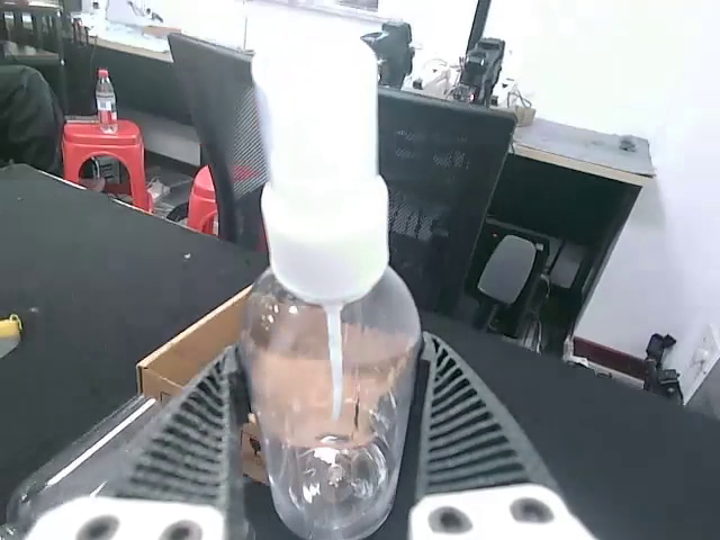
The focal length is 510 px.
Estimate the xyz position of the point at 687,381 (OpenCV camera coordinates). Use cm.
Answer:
(79.1, 27.9, 121.3)

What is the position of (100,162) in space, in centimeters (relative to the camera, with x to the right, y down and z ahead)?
(-74.7, -30.0, 151.1)

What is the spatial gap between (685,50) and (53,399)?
1.48 m

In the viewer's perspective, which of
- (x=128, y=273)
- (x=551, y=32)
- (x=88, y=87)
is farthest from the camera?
(x=88, y=87)

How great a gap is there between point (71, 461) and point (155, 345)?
0.13 m

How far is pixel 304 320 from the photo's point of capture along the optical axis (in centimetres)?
10.6

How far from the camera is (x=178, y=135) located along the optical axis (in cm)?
191.7

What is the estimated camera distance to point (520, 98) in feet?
4.79

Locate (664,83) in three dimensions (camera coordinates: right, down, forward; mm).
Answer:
(781, -455, 1288)

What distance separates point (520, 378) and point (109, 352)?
33.1 centimetres

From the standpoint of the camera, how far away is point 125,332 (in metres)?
0.42

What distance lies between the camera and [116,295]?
1.501 feet

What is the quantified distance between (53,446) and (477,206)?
512 millimetres

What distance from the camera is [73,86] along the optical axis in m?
1.66

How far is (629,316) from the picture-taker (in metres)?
1.48

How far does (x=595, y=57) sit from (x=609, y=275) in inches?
23.64

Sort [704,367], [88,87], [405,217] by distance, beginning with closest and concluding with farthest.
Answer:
[405,217] < [704,367] < [88,87]

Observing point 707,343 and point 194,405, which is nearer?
point 194,405

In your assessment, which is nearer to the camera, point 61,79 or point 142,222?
point 142,222

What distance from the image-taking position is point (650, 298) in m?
1.43

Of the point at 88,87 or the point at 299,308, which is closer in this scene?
the point at 299,308

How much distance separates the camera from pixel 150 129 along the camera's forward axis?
1937mm

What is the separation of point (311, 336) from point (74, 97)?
6.222 feet
